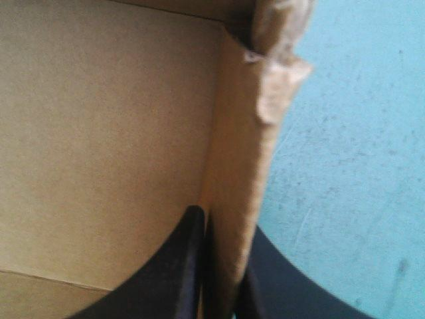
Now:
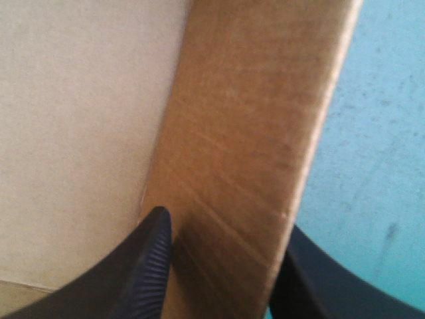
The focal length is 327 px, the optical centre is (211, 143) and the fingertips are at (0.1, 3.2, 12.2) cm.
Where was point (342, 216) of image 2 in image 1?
[357, 247]
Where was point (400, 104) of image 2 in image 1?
[405, 153]
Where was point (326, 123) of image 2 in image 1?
[341, 166]
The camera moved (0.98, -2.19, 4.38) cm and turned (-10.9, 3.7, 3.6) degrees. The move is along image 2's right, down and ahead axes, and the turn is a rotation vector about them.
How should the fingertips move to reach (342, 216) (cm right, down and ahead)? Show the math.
Same point in image 1: (357, 247)
Lens distortion: small
With the camera's turn undone = (357, 247) rotated by (10.9, -3.7, -3.6) degrees = (331, 172)
Disparity in y = 172 − 216 = -44 px
Pixels from centre = 172 − 143 = 29 px
Depth = (focal length × move down − pixels from centre × move ahead) / disparity = (327 × (-2.19) − 29 × 4.38) / (-44) = (-716.13 − 127.02) / (-44) = -843.15 / (-44) = 19.2 cm
Right of the camera = (x − centre x) × depth / focal length = (342 − 211) × 19.2 / 327 = 7.7 cm
Down from the camera = (y − centre y) × depth / focal length = (216 − 143) × 19.2 / 327 = 4.3 cm
From the fingertips = (right, down, depth) − fingertips = (7.7, 4.3, 19.2) − (0.1, 3.2, 12.2) = (7.6, 1.1, 7.0) cm
Between the fingers? no
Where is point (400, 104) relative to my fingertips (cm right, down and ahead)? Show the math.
Same point in image 1: (405, 153)
Lens distortion: small
With the camera's turn undone = (405, 153) rotated by (10.9, -3.7, -3.6) degrees = (378, 80)
Disparity in y = 80 − 104 = -24 px
Pixels from centre = 80 − 143 = -63 px
Depth = (focal length × move down − pixels from centre × move ahead) / disparity = (327 × (-2.19) − (-63) × 4.38) / (-24) = (-716.13 − (-275.94)) / (-24) = -440.19 / (-24) = 18.3 cm
Right of the camera ≈ 10.4 cm
Down from the camera ≈ -2.2 cm
From the fingertips = (right, down, depth) − fingertips = (10.4, -2.2, 18.3) − (0.1, 3.2, 12.2) = (10.3, -5.4, 6.1) cm
Between the fingers? no
